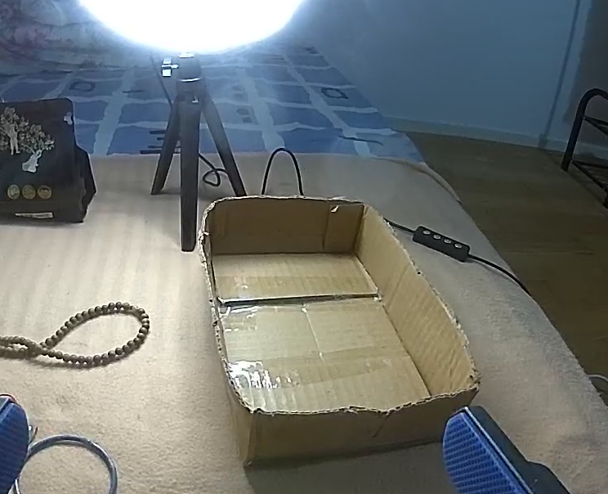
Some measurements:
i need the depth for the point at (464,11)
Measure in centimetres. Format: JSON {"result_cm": 175.3}
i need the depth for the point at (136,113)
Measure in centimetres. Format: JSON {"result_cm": 89.5}
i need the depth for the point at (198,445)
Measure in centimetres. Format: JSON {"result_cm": 32.1}
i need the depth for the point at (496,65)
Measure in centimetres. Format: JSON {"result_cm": 189.6}
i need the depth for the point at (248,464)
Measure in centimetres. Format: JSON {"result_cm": 31.1}
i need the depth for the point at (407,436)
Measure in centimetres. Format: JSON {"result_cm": 32.8}
